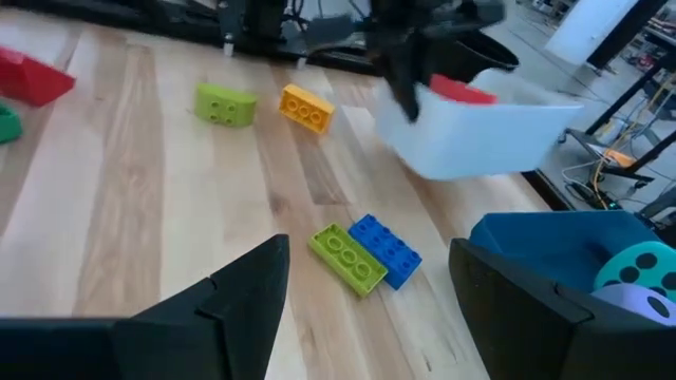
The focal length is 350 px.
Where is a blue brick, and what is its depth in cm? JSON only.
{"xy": [388, 248], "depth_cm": 29.4}
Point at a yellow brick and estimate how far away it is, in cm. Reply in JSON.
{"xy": [308, 110], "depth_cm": 40.6}
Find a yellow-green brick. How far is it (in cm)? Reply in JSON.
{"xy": [224, 105], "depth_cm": 35.1}
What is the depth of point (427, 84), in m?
0.320
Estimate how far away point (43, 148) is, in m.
0.272
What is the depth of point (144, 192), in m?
0.276
